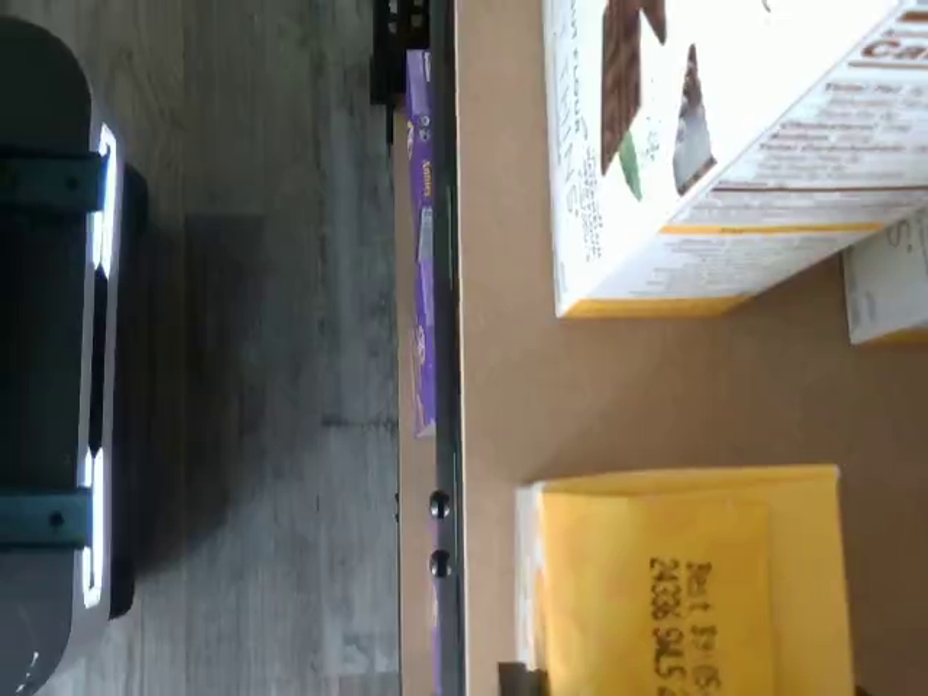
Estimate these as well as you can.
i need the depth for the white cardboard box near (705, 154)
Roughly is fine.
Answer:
Roughly 0.14 m
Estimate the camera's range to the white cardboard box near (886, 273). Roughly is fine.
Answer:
Roughly 0.26 m
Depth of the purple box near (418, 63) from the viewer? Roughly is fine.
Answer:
Roughly 0.75 m
